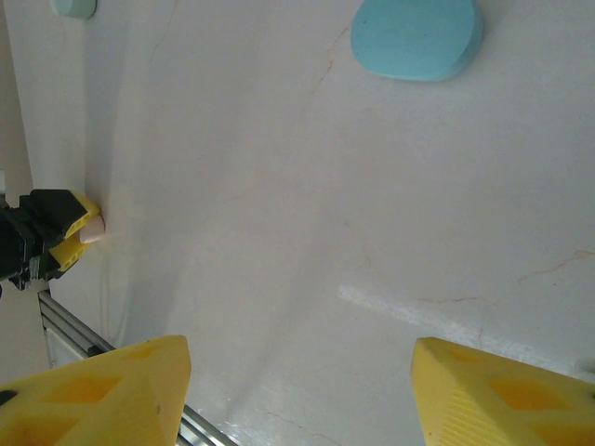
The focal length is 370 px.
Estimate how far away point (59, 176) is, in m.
0.504
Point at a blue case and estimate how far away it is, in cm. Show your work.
Pixel: (416, 38)
Edges: (350, 40), (481, 40)
Size in the image = 481 - 350 = 131 px
True size ~ 6.0 cm
Distance from the camera = focal length * true size / size in the image = 370 * 6.0 / 131 = 16.9 cm
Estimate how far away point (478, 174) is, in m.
0.181
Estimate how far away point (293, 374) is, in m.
0.292
